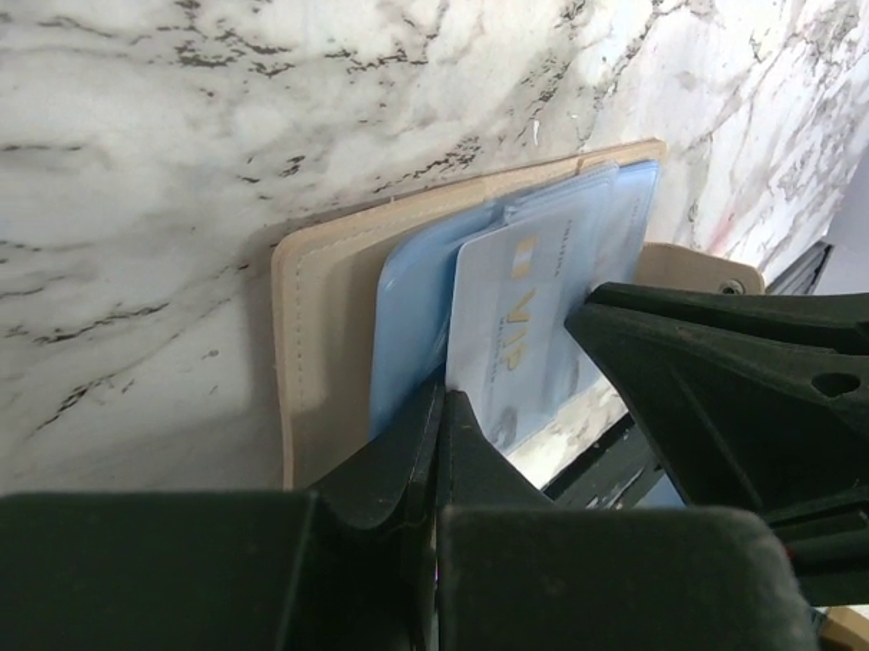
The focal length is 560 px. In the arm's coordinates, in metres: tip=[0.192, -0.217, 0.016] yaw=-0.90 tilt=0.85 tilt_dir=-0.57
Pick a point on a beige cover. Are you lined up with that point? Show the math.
Beige cover: at (326, 265)
Going straight down, the gripper lands at: (416, 390)
Gap right in the picture ≈ -0.026 m
Gap up in the picture ≈ 0.051 m
Picture right, in the arm's axes = (cos(yaw), sin(yaw)) = (cos(-0.90), sin(-0.90)) = (0.622, -0.783)
Picture up, in the arm's axes = (-sin(yaw), cos(yaw)) = (0.783, 0.622)
Move = gap right × picture right + gap up × picture up = -0.026 × (0.622, -0.783) + 0.051 × (0.783, 0.622) = (0.024, 0.052) m
Target = tip + move = (0.192, -0.217) + (0.024, 0.052) = (0.216, -0.165) m
Distance to move = √(0.024² + 0.052²) = 0.057 m
Lined up (within 0.02 m)? 0.057 ≥ 0.02, so no
